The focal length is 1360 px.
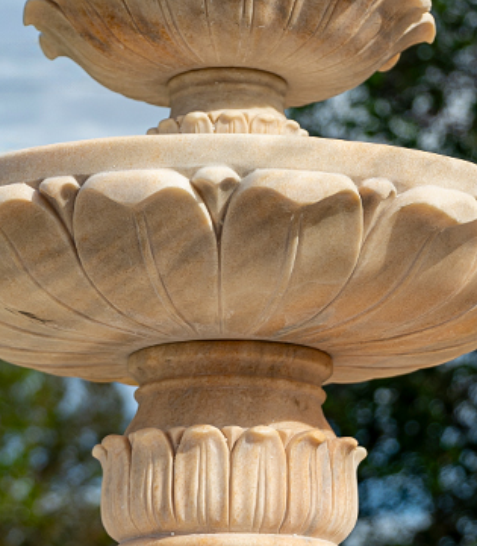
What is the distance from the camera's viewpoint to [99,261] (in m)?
3.10

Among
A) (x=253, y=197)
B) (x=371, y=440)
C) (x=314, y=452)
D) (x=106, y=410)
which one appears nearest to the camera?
(x=253, y=197)

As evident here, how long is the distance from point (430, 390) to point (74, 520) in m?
7.63

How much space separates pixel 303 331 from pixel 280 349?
0.49 feet

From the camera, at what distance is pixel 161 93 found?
4.02m

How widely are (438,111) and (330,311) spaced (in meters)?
9.24

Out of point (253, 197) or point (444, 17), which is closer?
point (253, 197)

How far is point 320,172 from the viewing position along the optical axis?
299 cm

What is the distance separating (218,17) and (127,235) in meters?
0.82

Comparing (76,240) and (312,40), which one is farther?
(312,40)

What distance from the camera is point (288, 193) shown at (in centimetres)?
294

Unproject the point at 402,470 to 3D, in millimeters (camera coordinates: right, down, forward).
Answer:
(1335, 1611, 11039)

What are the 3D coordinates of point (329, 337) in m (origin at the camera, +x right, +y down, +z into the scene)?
(0.23, 0.17, 3.49)

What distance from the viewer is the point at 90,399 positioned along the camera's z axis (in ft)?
61.9

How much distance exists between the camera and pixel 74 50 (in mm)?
3844

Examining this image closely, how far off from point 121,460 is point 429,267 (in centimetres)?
97

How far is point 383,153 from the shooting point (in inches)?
121

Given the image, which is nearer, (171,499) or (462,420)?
(171,499)

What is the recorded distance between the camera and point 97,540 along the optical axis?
15.9 m

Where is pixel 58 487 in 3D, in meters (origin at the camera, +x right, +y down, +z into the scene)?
(-2.40, 2.84, 17.96)

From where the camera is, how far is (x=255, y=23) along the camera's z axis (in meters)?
3.61

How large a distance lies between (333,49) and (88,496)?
48.0 ft

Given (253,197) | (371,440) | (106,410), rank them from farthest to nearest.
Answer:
(106,410) → (371,440) → (253,197)
